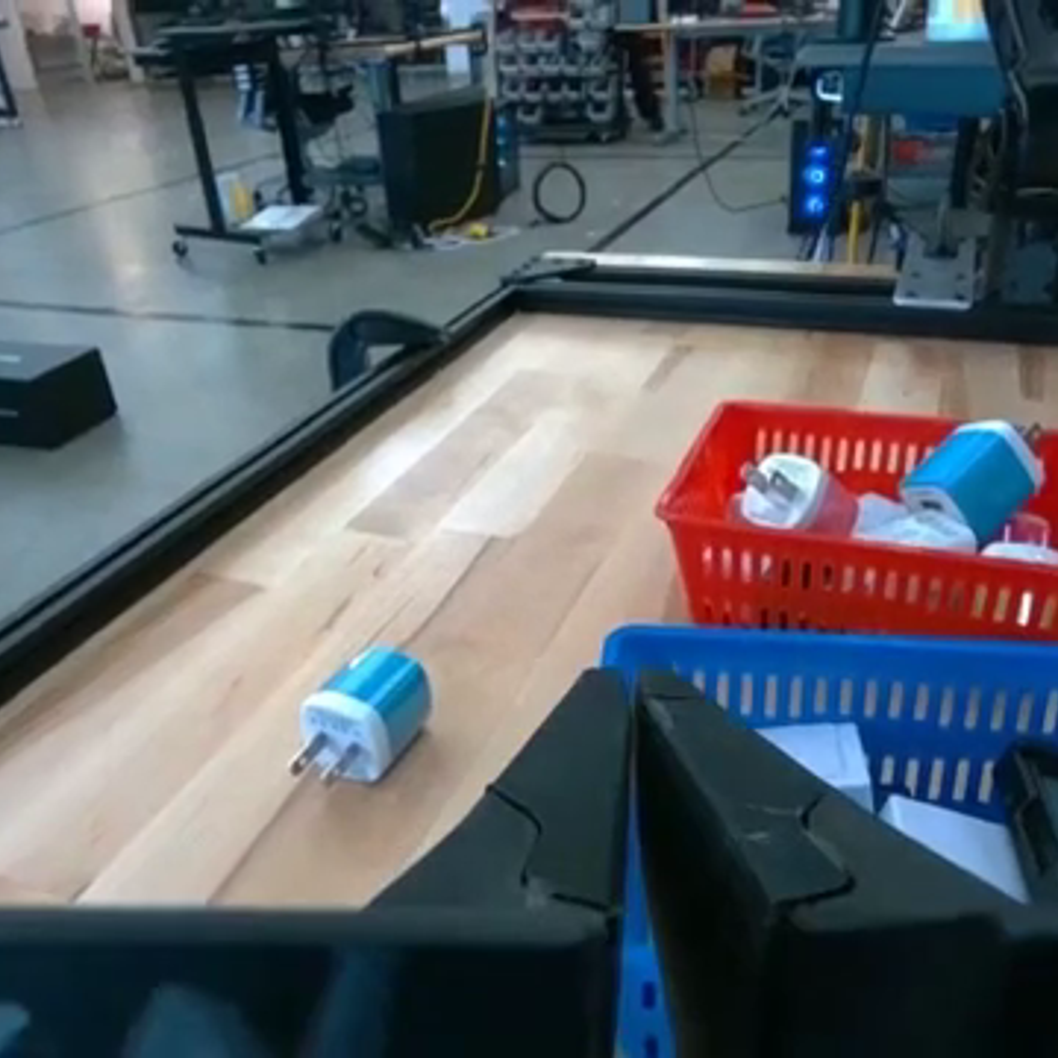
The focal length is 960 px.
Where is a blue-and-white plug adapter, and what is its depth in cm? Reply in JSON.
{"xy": [368, 709], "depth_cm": 30.2}
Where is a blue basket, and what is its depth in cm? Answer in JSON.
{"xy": [941, 700], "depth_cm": 26.9}
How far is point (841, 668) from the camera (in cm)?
27.1
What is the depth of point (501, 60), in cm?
496.9
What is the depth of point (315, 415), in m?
0.54
